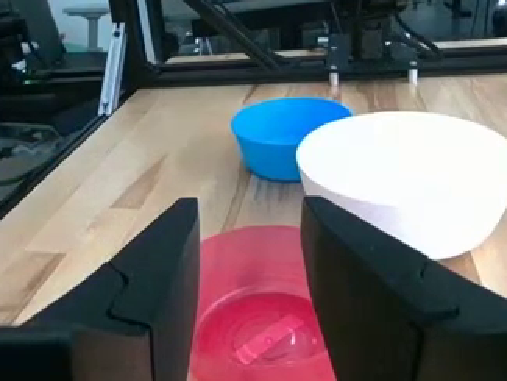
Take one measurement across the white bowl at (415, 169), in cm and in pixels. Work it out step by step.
Physical size ≈ 15.1 cm
Opposite edges: (329, 125), (501, 214)
Size in pixels = sqrt((501 - 329)^2 + (214 - 125)^2) = 194 px
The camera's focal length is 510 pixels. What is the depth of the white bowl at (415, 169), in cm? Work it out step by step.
Depth = focal length * physical size / size in pixels = 510 * 15.1 / 194 = 39.7 cm
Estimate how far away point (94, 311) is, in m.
0.06
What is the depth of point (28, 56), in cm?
92.6
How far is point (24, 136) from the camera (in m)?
1.79
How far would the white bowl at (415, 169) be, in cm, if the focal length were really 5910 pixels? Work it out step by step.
Depth = focal length * physical size / size in pixels = 5910 * 15.1 / 194 = 460.0 cm
